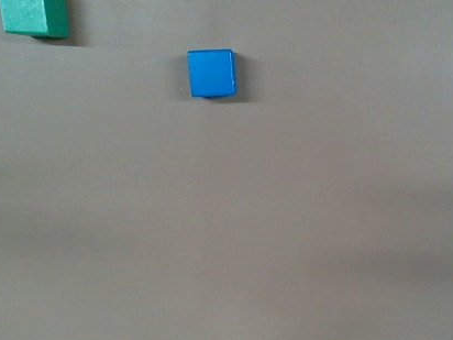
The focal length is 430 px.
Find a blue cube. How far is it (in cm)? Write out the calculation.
Location: (212, 66)
Edge pixels: (210, 50), (214, 97)
Apparent size = √((214 - 210)² + (97 - 50)²) = 47 px
True size ≈ 5.0 cm
Depth = focal length × true size / apparent size = 430 × 5.0 / 47 = 45.7 cm
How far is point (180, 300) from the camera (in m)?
0.631
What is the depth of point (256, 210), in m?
0.584
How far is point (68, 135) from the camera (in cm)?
54.8
